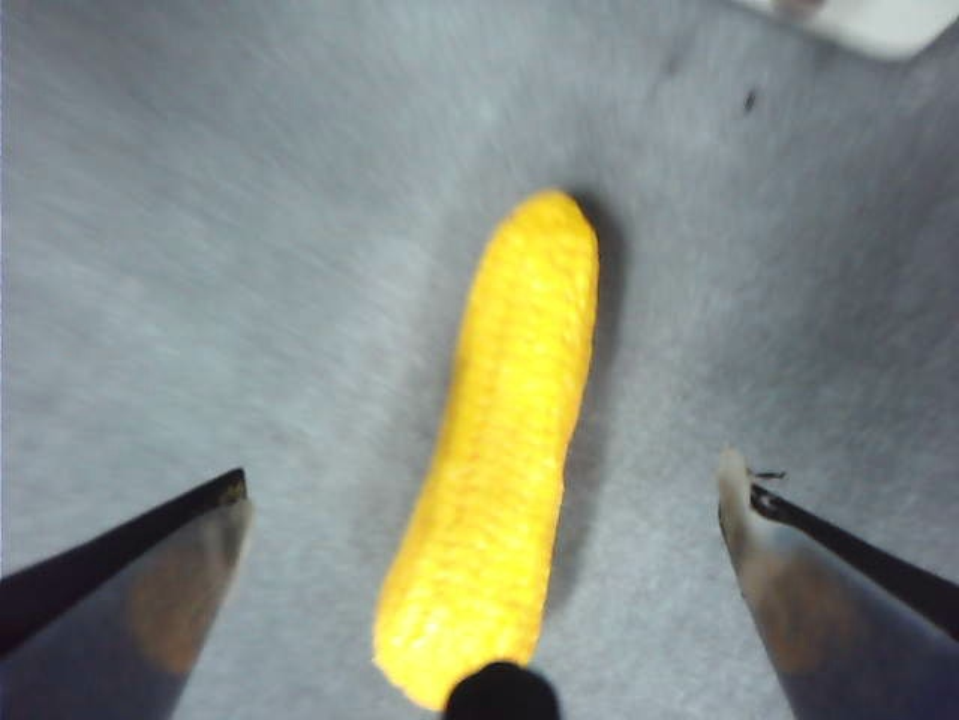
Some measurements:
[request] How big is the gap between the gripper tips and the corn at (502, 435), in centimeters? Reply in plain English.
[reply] The distance from the fingertips to the corn at (502, 435) is 3.1 centimeters.
